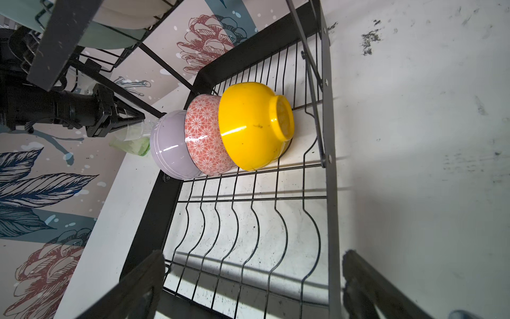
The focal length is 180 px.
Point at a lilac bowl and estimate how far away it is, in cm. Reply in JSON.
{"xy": [168, 149], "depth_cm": 26.4}
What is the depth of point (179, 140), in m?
0.263
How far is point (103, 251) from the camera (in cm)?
48.0
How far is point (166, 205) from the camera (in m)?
0.317
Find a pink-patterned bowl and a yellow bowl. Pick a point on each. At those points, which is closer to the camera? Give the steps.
Pink-patterned bowl: pixel (206, 138), depth ≈ 22.5 cm
Yellow bowl: pixel (254, 124), depth ≈ 19.4 cm
Depths: 19.4 < 22.5
Closer: yellow bowl
